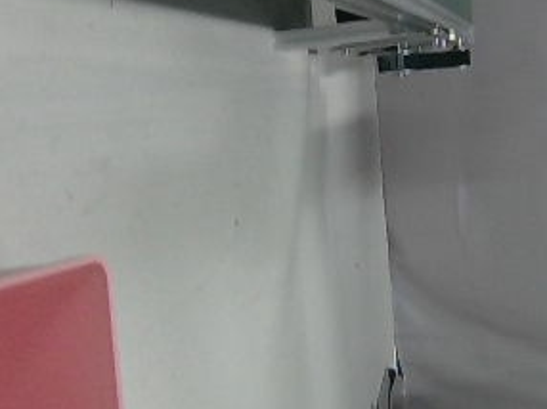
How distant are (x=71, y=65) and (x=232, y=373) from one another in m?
0.351

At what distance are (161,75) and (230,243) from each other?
188 millimetres

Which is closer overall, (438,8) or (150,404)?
(150,404)

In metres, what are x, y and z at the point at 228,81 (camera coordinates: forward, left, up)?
(0.857, 0.042, 0.118)

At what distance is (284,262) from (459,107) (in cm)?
50.9

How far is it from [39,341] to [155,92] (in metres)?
0.306

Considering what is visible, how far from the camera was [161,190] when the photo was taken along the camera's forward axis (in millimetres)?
725

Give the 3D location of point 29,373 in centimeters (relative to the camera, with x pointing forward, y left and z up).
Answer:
(46.4, 12.2, -8.6)

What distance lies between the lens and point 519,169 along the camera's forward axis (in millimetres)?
1328

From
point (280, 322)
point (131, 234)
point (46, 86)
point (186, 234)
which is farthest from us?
point (280, 322)

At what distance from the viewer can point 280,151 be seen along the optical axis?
3.234 ft

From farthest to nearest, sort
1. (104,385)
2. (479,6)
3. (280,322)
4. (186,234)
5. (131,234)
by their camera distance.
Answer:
(479,6), (280,322), (186,234), (131,234), (104,385)

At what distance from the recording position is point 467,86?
1.338 meters

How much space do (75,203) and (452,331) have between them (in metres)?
0.950

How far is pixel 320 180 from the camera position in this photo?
1118 mm

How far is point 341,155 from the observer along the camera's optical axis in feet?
3.983

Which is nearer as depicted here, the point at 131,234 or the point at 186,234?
the point at 131,234

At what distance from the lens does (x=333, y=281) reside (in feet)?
3.792

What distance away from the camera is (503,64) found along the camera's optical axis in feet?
4.307

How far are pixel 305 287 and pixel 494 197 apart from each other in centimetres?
44.7

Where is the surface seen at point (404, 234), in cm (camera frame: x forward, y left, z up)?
(142.5, -21.3, -4.8)

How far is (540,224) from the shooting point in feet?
4.368

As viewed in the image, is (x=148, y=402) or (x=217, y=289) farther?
(x=217, y=289)
